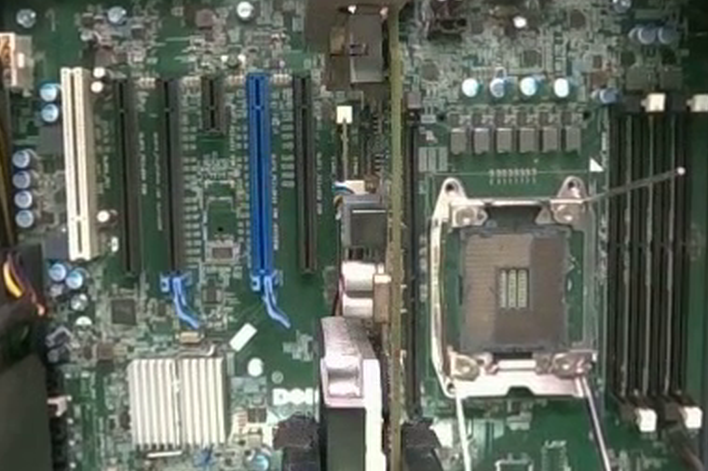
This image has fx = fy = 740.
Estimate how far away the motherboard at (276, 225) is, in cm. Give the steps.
True span: about 31.7 cm
Edges: (18, 226), (705, 224)
Apparent span = sqrt((705 - 18)^2 + (226 - 224)^2) = 687 px
Depth = focal length * true span / apparent span = 740 * 31.7 / 687 = 34.1 cm
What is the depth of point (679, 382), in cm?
34.0
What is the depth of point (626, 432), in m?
0.345
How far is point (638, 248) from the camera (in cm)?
33.6
